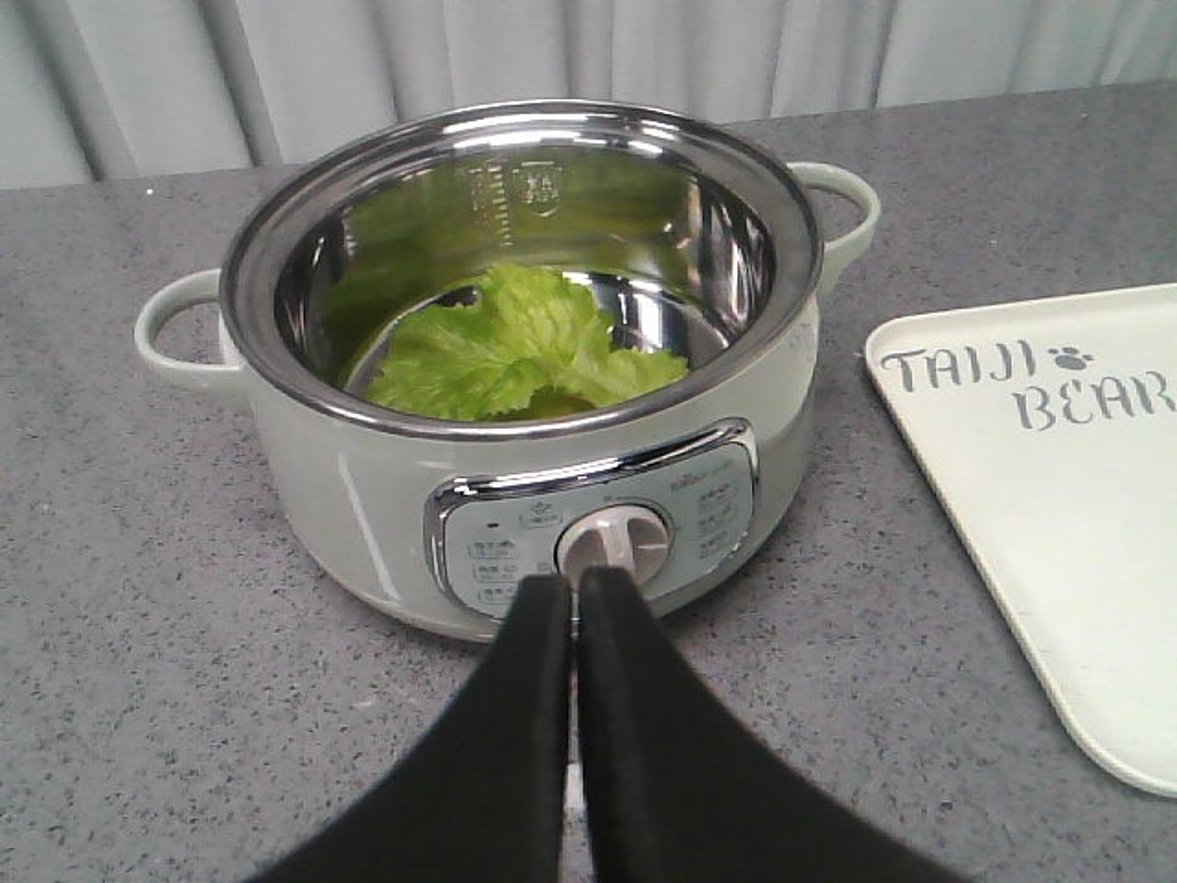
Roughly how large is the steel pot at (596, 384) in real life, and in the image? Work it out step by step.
Physical size ≈ 24.3 cm
Edges: (213, 270), (805, 447)
Apparent size = √((805 - 213)² + (447 - 270)²) = 618 px
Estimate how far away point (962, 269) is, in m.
0.556
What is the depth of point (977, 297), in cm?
53.4
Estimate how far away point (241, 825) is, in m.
0.335
